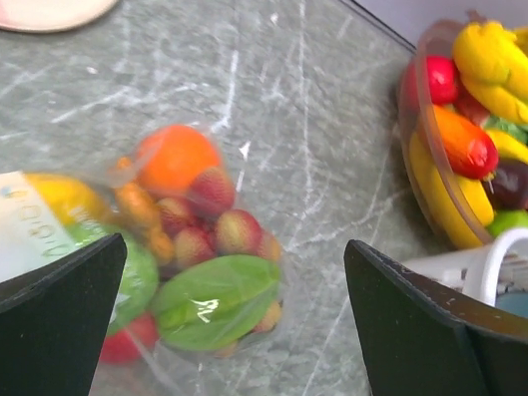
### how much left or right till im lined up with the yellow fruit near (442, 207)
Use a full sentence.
The side offset from the fingertips to the yellow fruit near (442, 207) works out to 0.239 meters to the right.

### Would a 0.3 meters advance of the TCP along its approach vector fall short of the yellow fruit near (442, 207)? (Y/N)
N.

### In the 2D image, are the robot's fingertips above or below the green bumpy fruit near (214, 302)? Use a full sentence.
The robot's fingertips appear above the green bumpy fruit near (214, 302) in the 2D image.

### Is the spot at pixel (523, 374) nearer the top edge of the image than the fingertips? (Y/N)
N.

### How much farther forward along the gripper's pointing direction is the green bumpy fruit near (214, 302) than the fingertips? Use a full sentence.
The approach-axis offset between the TCP and the green bumpy fruit near (214, 302) is 0.035 meters.

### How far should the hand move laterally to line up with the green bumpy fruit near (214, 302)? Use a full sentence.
Compared with the fingertips, the green bumpy fruit near (214, 302) sits off to the side by 0.019 meters to the left.

